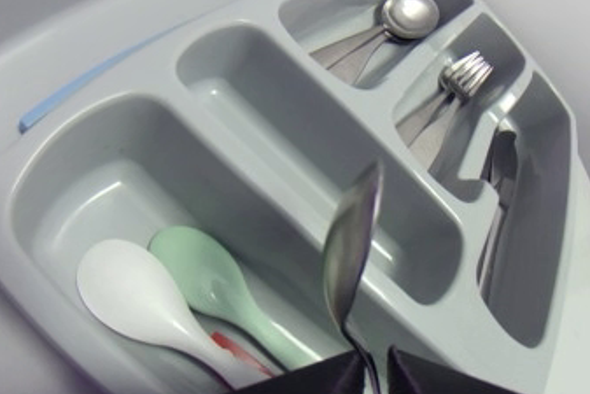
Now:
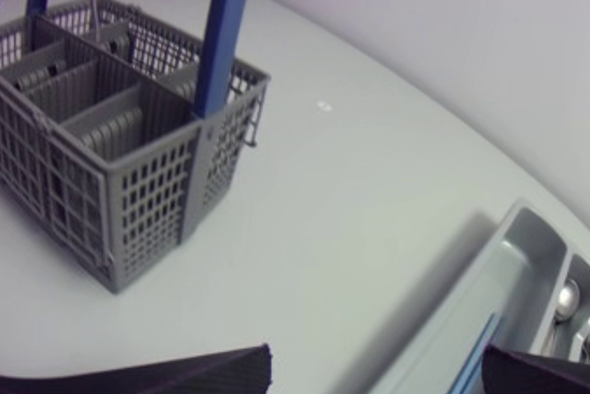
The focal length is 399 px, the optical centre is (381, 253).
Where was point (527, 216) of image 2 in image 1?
out of view
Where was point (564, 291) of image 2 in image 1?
[412, 1]
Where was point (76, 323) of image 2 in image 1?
out of view
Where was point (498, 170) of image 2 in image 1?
out of view
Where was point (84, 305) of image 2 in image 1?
out of view
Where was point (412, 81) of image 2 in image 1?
out of view
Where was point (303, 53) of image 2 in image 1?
out of view
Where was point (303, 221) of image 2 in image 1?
out of view
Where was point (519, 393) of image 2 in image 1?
on the gripper
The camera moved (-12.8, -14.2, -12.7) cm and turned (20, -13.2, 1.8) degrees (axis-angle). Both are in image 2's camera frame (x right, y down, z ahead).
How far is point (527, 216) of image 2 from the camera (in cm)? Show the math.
Same point in image 1: out of view, so can't triangulate
Estimated depth: about 45.2 cm
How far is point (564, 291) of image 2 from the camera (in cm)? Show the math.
Same point in image 1: (412, 1)
Lens distortion: too large to triangulate
Estimated depth: about 43.2 cm
